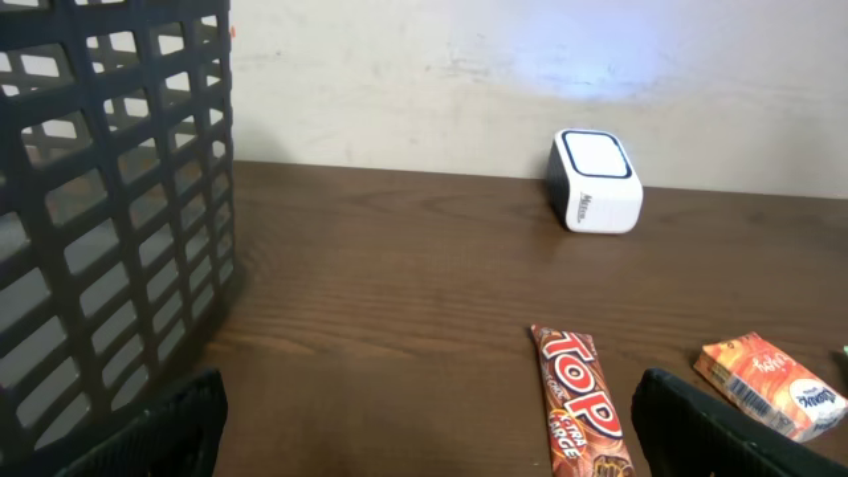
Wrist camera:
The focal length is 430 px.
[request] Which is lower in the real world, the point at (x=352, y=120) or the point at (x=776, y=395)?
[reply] The point at (x=776, y=395)
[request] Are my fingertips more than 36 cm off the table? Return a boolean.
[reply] False
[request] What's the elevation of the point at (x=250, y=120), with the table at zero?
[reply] Roughly 5.5 cm
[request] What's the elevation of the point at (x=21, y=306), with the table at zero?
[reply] Roughly 13.8 cm
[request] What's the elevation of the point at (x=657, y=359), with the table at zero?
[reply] Roughly 0.0 cm
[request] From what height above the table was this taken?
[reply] Roughly 24.6 cm
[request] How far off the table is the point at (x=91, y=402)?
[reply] Roughly 7.4 cm
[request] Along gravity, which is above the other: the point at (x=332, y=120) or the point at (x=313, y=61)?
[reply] The point at (x=313, y=61)
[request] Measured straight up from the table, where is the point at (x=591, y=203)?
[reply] Roughly 3.9 cm
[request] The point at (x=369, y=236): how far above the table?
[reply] Roughly 0.0 cm
